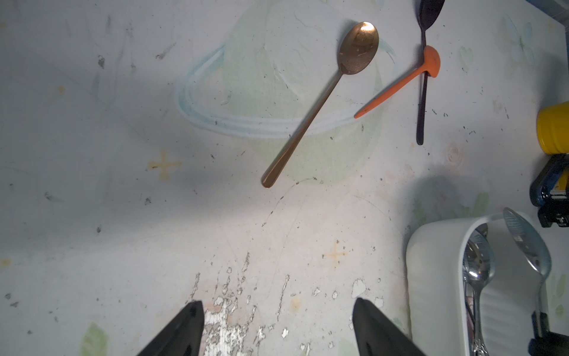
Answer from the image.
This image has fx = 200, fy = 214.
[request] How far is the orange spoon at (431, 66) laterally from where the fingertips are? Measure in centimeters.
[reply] right by 20.1
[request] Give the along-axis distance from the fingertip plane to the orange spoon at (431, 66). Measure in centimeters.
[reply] 24.0
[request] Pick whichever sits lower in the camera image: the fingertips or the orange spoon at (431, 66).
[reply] the fingertips
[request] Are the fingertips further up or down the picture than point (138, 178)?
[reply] down
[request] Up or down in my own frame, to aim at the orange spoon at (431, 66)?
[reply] up
